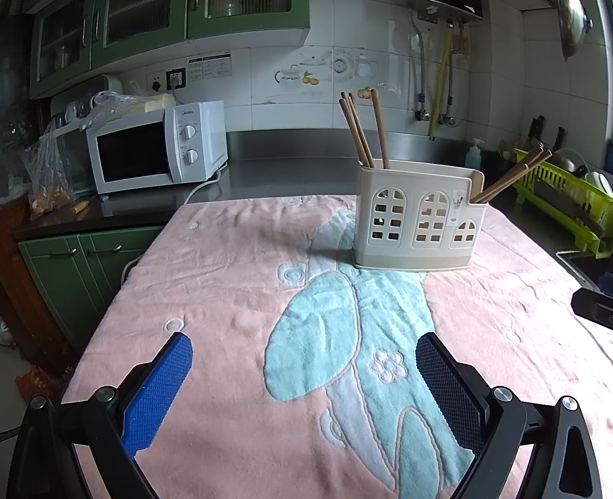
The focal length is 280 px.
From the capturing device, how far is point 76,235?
63.3cm

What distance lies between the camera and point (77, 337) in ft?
2.779

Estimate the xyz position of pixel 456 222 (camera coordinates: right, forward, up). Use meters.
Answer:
(0.205, 0.342, 0.038)

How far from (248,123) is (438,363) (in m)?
1.128

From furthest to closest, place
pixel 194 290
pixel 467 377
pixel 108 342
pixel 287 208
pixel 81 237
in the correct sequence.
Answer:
pixel 81 237, pixel 287 208, pixel 194 290, pixel 108 342, pixel 467 377

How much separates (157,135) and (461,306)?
2.774ft

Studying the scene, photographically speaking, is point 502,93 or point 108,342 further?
point 502,93

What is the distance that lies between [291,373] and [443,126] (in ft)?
4.056

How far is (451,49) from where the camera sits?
86.5 cm

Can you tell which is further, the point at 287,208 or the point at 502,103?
the point at 502,103

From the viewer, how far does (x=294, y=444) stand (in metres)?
0.178

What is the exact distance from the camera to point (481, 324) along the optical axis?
11.15 inches

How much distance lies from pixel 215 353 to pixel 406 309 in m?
0.220

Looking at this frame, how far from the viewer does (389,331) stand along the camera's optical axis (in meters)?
0.284

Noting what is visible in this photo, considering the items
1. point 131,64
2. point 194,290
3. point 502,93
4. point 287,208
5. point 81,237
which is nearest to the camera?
point 194,290

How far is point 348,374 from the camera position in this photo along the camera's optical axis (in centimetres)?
24.0

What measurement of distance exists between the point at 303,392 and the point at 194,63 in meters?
1.171

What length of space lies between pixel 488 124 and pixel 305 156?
2.684 ft

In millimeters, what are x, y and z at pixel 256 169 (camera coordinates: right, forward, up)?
(-172, 930, 278)

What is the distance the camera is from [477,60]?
850mm

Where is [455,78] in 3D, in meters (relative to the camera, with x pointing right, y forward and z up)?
(0.664, 0.943, 0.768)

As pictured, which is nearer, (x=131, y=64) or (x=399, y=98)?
(x=131, y=64)

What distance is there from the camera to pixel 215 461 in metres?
0.159
